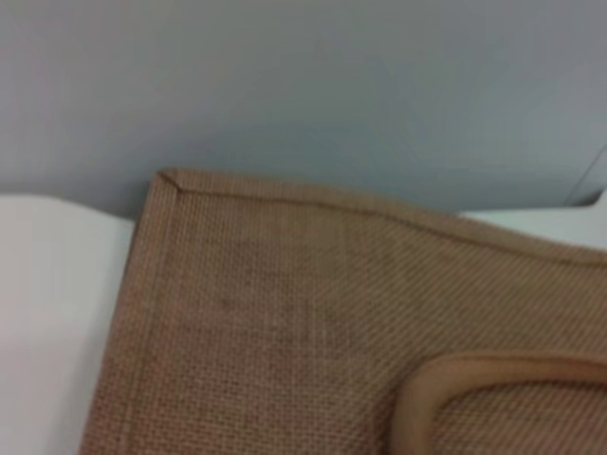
Question: Which has the larger depth value, the spot at pixel x=15, y=390 or the spot at pixel x=208, y=153?
Answer: spot at pixel x=208, y=153

Question: What's the distance from my viewpoint to the spot at pixel x=82, y=334, in cm? Leave out the unit.
Answer: 34.8

Question: The spot at pixel x=64, y=338 — depth, in cm? Leave out the unit.
Answer: 34.6

Question: How far off is the spot at pixel x=469, y=36 from whoever took this picture, in cm? Leave out the unit.
Answer: 37.1

Question: Please tell me the depth of the spot at pixel x=213, y=23 as seen from the camera. Report lengths in cm. Leave out the unit.
Answer: 33.8

